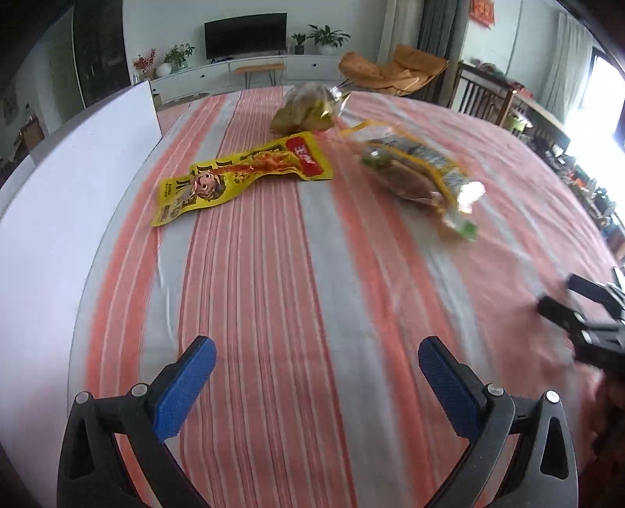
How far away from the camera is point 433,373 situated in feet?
0.291

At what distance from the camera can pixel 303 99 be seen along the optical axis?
225 millimetres

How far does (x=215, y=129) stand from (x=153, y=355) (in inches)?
11.44

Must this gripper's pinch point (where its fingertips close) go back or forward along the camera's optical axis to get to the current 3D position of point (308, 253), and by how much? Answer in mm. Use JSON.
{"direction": "forward", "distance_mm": 26}

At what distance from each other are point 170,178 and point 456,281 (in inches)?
10.37

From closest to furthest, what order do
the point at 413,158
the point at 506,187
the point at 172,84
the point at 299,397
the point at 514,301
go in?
1. the point at 299,397
2. the point at 514,301
3. the point at 413,158
4. the point at 506,187
5. the point at 172,84

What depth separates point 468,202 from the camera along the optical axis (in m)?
0.191

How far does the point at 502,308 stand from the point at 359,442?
0.135 meters

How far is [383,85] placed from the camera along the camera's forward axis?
1.281 metres

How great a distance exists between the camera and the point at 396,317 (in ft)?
0.438

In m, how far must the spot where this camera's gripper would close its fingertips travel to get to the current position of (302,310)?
0.013

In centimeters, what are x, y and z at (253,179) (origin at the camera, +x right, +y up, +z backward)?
(-5.3, 7.5, -19.1)

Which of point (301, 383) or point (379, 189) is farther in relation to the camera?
point (379, 189)

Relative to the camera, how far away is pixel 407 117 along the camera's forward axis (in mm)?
331

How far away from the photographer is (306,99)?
8.79 inches

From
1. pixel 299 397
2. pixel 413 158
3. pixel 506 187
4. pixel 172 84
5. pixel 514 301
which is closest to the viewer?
pixel 299 397

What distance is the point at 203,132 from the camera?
0.262 metres

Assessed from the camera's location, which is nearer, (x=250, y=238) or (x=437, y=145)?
(x=250, y=238)

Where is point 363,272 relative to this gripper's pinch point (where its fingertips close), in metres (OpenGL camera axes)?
(0.031, 0.031, -0.020)

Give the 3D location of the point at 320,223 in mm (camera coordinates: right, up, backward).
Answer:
(4, 32, -173)

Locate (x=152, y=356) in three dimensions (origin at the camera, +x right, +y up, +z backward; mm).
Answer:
(-92, -50, -106)

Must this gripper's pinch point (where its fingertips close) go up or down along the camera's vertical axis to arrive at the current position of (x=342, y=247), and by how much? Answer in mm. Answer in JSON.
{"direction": "up", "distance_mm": 48}

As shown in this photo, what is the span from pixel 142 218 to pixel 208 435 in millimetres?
176

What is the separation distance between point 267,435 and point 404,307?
105 millimetres

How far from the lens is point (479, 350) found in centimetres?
11.9

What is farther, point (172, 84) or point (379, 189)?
point (172, 84)

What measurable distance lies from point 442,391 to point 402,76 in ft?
6.149
